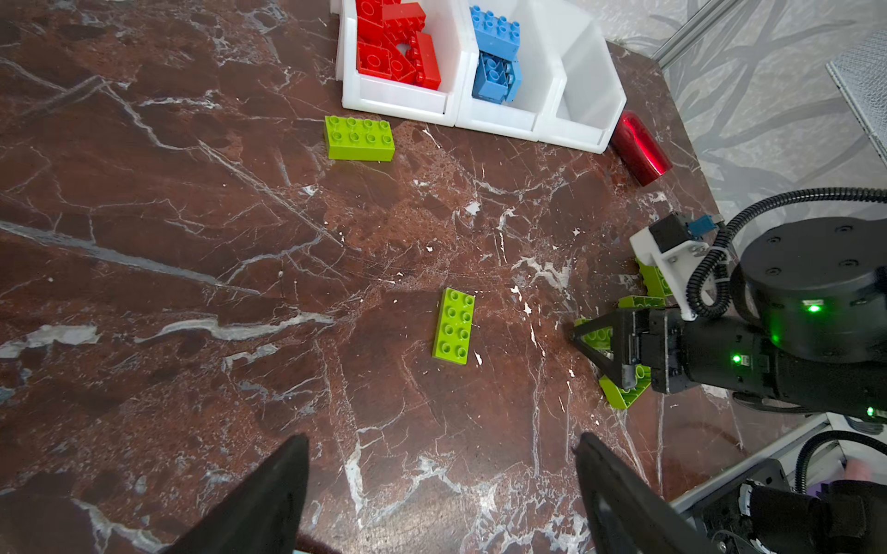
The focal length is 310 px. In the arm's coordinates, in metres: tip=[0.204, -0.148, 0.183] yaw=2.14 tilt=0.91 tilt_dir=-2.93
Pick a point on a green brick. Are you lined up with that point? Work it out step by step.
Green brick: at (657, 291)
Going straight down, the gripper lands at: (347, 424)
Offset right in the image ~ 0.393 m
Offset up in the image ~ 0.144 m
Image right, in the arm's axes = (cos(yaw), sin(yaw)) = (cos(2.14), sin(2.14)) = (-0.539, 0.842)
Image up, in the arm's axes = (-sin(yaw), cos(yaw)) = (-0.842, -0.539)
Move = offset right * image right + offset up * image up = 0.393 * (-0.539, 0.842) + 0.144 * (-0.842, -0.539) = (-0.333, 0.253) m
New position = tip + move = (0.204, -0.148) + (-0.333, 0.253) = (-0.129, 0.105) m
Length of the move = sqrt((-0.333)**2 + 0.253**2) = 0.418 m
Lined up (within 0.02 m)? 0.418 >= 0.02, so no
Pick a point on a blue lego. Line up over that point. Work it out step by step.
Blue lego: at (497, 33)
Going straight down, the gripper lands at: (347, 424)
Offset right in the image ~ 0.113 m
Offset up in the image ~ 0.374 m
Image right, in the arm's axes = (cos(yaw), sin(yaw)) = (cos(2.14), sin(2.14)) = (-0.539, 0.842)
Image up, in the arm's axes = (-sin(yaw), cos(yaw)) = (-0.842, -0.539)
Move = offset right * image right + offset up * image up = 0.113 * (-0.539, 0.842) + 0.374 * (-0.842, -0.539) = (-0.376, -0.106) m
New position = tip + move = (0.204, -0.148) + (-0.376, -0.106) = (-0.172, -0.254) m
Length of the move = sqrt((-0.376)**2 + (-0.106)**2) = 0.391 m
Lined up already (within 0.02 m)? 0.391 >= 0.02, so no
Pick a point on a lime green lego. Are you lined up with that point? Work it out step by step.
Lime green lego: at (358, 139)
Going straight down, the gripper lands at: (347, 424)
Offset right in the image ~ -0.017 m (measured parallel to the ground, though from here the point appears right of the landing spot)
Offset up in the image ~ 0.234 m
Image right, in the arm's axes = (cos(yaw), sin(yaw)) = (cos(2.14), sin(2.14)) = (-0.539, 0.842)
Image up, in the arm's axes = (-sin(yaw), cos(yaw)) = (-0.842, -0.539)
Move = offset right * image right + offset up * image up = -0.017 * (-0.539, 0.842) + 0.234 * (-0.842, -0.539) = (-0.188, -0.140) m
New position = tip + move = (0.204, -0.148) + (-0.188, -0.140) = (0.016, -0.288) m
Length of the move = sqrt((-0.188)**2 + (-0.140)**2) = 0.234 m
Lined up (within 0.02 m)? 0.234 >= 0.02, so no
